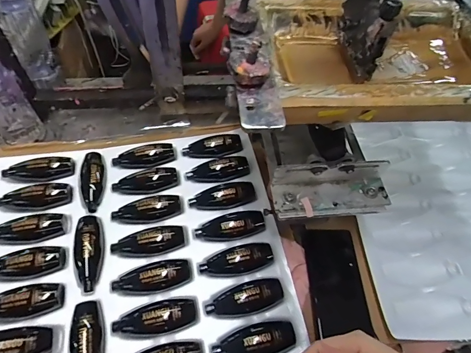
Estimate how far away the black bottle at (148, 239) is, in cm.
46.4
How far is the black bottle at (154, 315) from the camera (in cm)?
41.3
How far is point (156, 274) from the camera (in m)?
0.428
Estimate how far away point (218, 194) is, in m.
0.500
